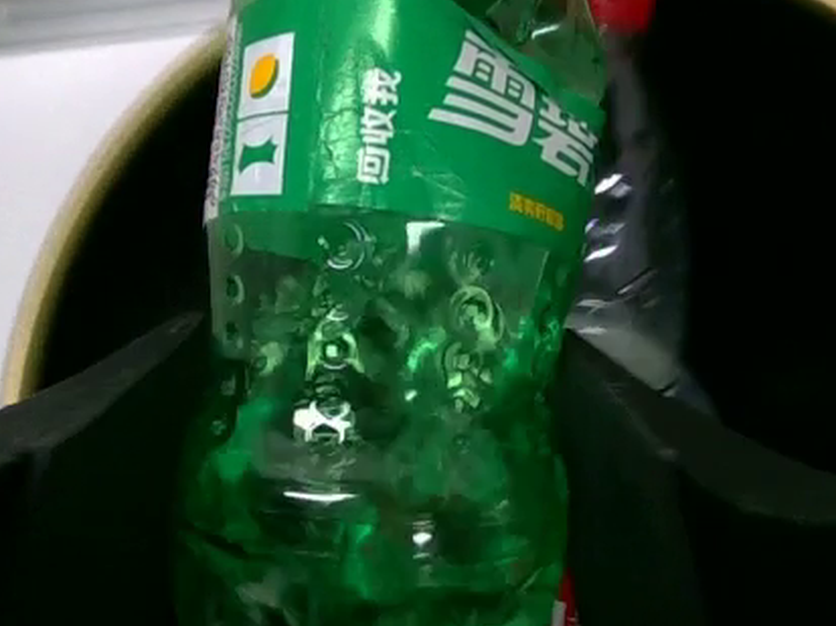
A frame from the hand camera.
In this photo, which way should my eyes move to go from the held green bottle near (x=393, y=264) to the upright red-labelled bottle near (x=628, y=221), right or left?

Right

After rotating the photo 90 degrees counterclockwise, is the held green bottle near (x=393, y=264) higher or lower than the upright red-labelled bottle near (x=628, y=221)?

Lower

